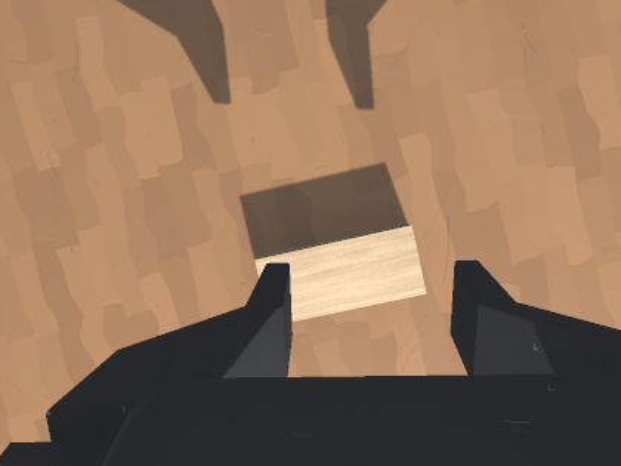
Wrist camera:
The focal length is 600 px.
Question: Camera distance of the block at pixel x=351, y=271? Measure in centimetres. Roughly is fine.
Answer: Approx. 18 cm.

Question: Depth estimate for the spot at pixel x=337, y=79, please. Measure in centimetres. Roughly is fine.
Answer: Approx. 20 cm.

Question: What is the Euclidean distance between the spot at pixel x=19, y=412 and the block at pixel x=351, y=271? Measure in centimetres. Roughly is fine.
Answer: Approx. 13 cm.

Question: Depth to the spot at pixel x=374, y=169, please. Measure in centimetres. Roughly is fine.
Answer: Approx. 20 cm.

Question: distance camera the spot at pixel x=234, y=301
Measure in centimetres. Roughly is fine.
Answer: Approx. 20 cm.

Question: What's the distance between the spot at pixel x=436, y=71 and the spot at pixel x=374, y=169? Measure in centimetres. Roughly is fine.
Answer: Approx. 4 cm.

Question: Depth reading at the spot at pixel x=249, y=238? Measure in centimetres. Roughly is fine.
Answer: Approx. 20 cm.

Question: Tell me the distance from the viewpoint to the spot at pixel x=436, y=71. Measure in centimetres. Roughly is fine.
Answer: Approx. 19 cm.

